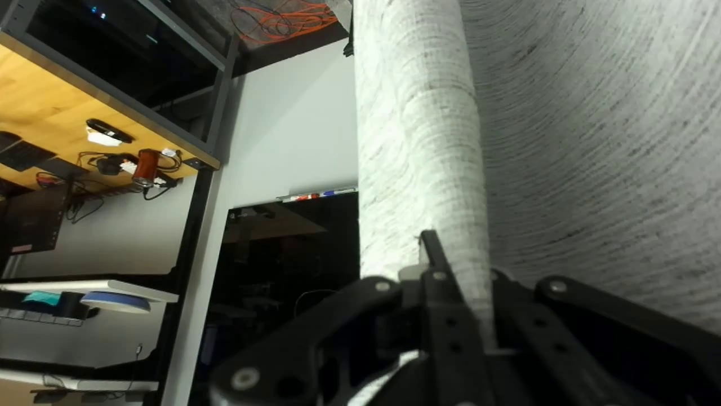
What's the range from the camera to the wooden desk at pixel x=51, y=96 (m)? Just the number.
1.55
how far the wooden desk at pixel x=51, y=96 from point x=120, y=84
Use m. Just the number.
0.37
Depth of point x=599, y=375 from the viewer (m)? Just the number.
0.08
Which has the lower depth value, point x=426, y=368 or point x=215, y=110?
point x=426, y=368
distance camera point x=151, y=369
Use m. Just the number.
1.63
At what distance from the camera does point x=65, y=334 appear (m)? Just the number.
1.95
Please compute the straight-line distance between point x=599, y=375 and point x=65, y=334. Use m. Just the number.
2.43
